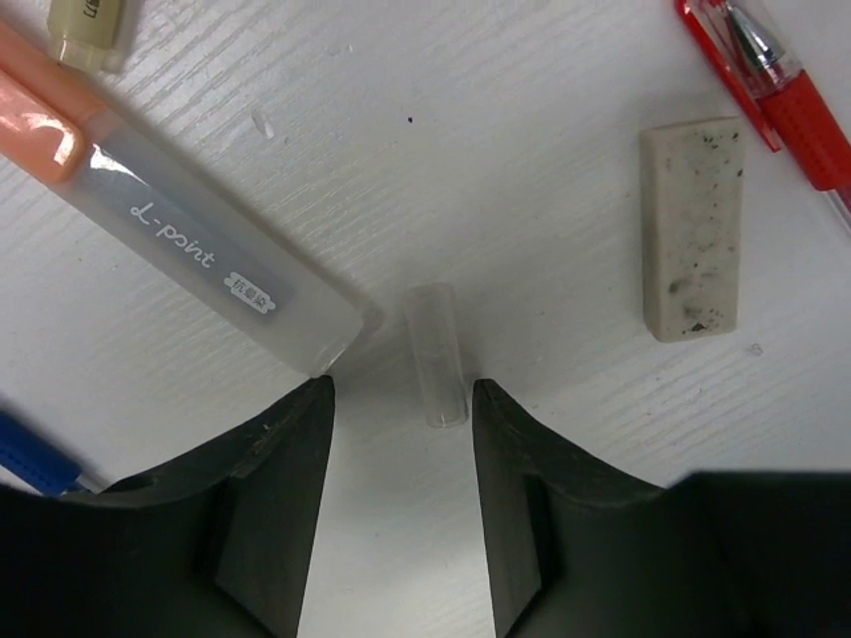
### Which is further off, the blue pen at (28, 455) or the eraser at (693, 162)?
the blue pen

